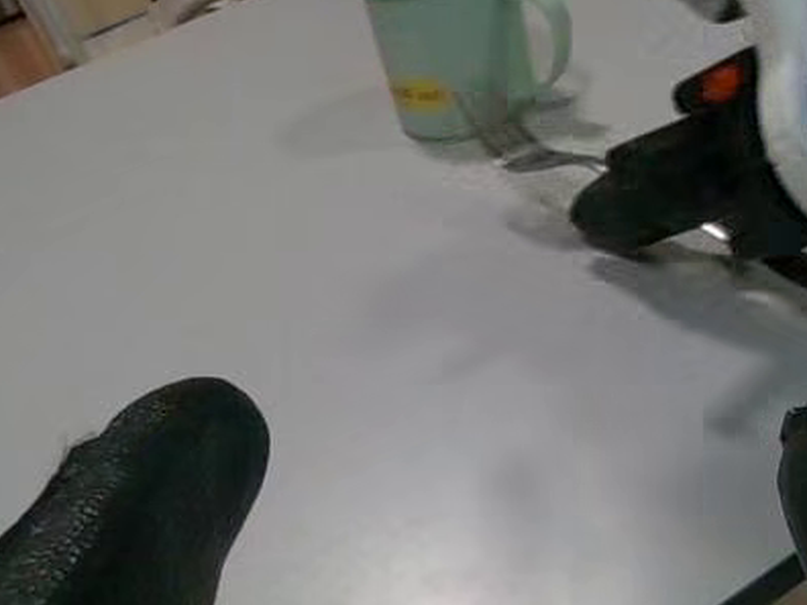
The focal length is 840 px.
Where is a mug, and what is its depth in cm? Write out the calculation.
Location: (445, 1)
Opposite edges: (384, 61), (562, 1)
Apparent span = sqrt((562 - 384)**2 + (61 - 1)**2) = 188 px
Real span ~ 8.5 cm
Depth = focal length * real span / apparent span = 840 * 8.5 / 188 = 38.0 cm
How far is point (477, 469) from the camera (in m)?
0.27
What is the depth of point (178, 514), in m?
0.07
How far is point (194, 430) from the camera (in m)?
0.09
